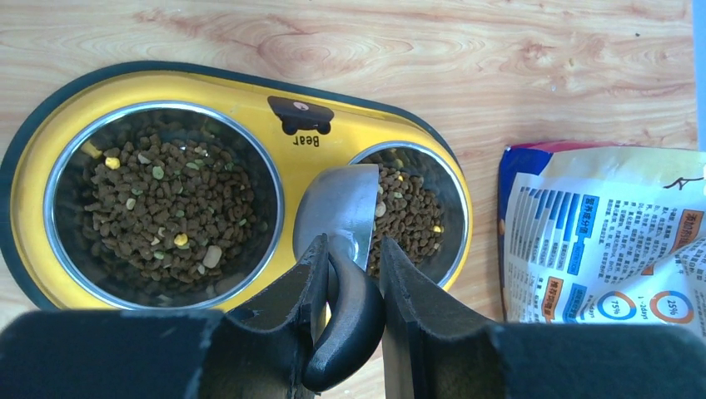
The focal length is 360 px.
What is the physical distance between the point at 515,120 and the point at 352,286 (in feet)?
1.210

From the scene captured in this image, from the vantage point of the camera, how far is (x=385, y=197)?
12.57 inches

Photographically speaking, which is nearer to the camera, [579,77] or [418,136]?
[418,136]

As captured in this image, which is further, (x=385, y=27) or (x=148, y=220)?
(x=385, y=27)

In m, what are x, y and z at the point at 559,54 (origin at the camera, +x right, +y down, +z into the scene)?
(0.246, -0.183, 0.440)

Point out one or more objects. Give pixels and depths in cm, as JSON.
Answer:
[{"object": "metal scoop", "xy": [338, 212], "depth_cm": 17.7}]

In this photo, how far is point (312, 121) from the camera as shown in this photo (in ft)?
0.884

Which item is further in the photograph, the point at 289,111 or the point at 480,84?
the point at 480,84

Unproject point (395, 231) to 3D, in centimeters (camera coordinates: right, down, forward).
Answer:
(3.2, 2.6, 32.2)

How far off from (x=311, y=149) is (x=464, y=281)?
0.227 metres

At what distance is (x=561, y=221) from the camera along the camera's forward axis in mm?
308

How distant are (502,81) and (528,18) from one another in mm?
88

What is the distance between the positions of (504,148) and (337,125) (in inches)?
8.76

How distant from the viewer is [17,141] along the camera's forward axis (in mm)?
230

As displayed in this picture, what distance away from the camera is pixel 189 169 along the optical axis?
0.839 ft

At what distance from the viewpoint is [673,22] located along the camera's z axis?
53.8 cm

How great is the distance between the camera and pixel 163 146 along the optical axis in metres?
0.253

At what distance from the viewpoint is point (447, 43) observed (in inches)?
14.63
